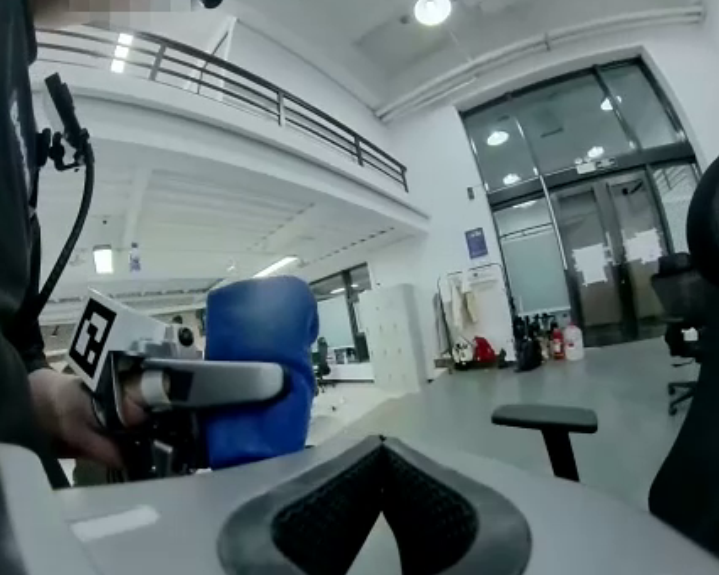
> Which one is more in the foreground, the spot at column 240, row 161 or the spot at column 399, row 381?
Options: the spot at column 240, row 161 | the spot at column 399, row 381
the spot at column 240, row 161
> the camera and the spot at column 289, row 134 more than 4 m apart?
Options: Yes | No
No
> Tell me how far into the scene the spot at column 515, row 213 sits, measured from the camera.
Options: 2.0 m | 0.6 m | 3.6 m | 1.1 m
3.6 m
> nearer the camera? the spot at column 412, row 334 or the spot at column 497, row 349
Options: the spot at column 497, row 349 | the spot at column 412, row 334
the spot at column 497, row 349
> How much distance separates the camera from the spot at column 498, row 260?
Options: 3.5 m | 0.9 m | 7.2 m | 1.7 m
3.5 m
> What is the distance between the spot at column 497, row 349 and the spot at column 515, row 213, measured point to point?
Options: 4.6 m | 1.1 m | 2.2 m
2.2 m
